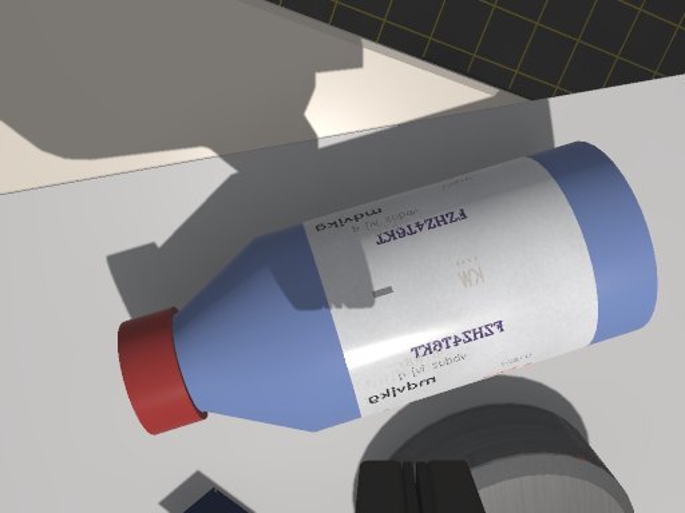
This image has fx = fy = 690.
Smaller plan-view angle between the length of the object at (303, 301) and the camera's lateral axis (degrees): 14
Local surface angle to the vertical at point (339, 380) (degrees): 88
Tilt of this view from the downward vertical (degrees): 25
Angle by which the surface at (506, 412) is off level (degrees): 90
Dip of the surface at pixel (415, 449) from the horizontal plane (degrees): 90
